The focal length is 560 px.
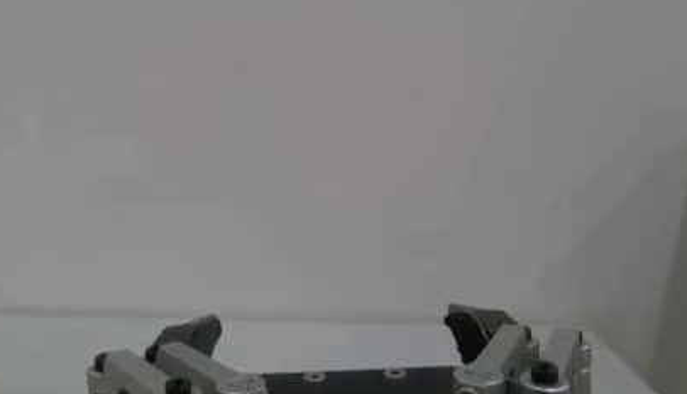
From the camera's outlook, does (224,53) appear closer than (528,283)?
Yes

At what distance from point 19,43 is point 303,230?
340mm

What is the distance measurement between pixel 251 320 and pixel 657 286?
0.42 meters

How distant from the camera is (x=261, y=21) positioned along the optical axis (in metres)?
0.53

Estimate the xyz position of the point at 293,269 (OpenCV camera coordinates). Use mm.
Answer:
(-53, 76, 585)

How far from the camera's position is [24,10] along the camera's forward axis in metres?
0.52

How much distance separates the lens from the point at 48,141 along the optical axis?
553 millimetres

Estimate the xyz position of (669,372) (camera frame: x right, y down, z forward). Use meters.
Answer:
(0.330, 0.179, 0.586)

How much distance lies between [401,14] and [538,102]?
0.510 feet

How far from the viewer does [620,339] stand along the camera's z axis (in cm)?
59.5

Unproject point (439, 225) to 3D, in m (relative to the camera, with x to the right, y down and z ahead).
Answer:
(0.095, 0.029, 0.572)

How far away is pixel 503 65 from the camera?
0.54 m

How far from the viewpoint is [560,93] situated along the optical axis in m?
0.54

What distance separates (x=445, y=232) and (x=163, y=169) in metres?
0.29

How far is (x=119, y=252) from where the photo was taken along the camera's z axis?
581mm

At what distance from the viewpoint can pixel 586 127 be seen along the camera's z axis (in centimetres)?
54.9

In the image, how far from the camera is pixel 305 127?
0.55 m

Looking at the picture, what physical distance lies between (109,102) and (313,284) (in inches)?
11.04

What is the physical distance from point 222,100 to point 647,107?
406mm

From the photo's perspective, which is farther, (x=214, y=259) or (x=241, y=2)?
(x=214, y=259)

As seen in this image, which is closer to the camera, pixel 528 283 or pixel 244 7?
pixel 244 7
